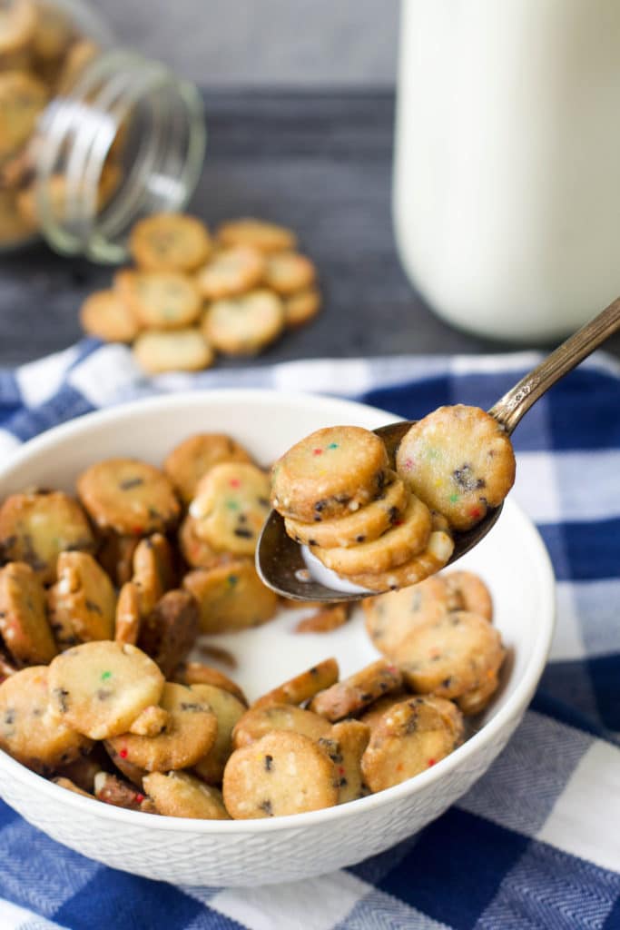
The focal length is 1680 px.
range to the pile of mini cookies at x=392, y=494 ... 364 millimetres
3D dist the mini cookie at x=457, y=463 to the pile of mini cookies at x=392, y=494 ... 20 millimetres
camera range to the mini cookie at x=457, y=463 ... 375 millimetres
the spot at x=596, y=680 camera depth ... 447 millimetres
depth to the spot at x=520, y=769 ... 418 millimetres
